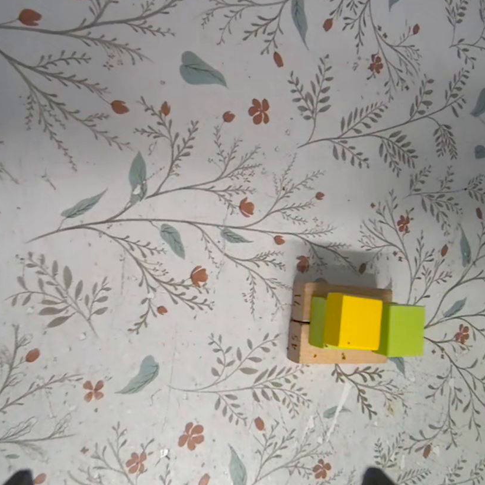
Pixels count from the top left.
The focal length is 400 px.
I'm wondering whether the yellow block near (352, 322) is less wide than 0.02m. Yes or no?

no

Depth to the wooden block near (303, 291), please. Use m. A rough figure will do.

I'd say 0.26m.

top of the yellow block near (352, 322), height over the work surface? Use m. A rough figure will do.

Its top is 0.05m up.

